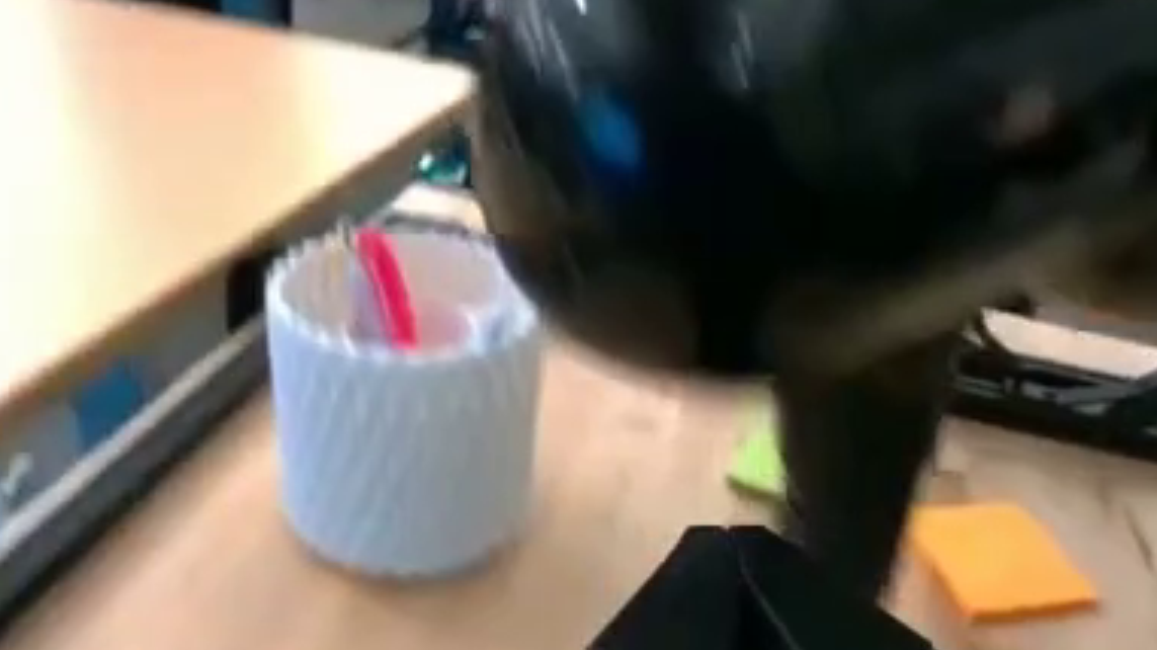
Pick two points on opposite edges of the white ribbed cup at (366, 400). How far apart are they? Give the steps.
True span ≈ 10.6 cm
Edge pixels: (274, 400), (535, 400)
Span in pixels = 535 - 274 = 261 px
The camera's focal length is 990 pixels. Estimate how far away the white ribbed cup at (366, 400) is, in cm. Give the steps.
Distance = focal length * true span / span in pixels = 990 * 10.6 / 261 = 40.2 cm
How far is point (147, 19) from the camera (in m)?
1.144
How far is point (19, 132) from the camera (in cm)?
82.3
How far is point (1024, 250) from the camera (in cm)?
11.0
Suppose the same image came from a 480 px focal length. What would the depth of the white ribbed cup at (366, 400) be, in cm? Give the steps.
Distance = focal length * true span / span in pixels = 480 * 10.6 / 261 = 19.5 cm
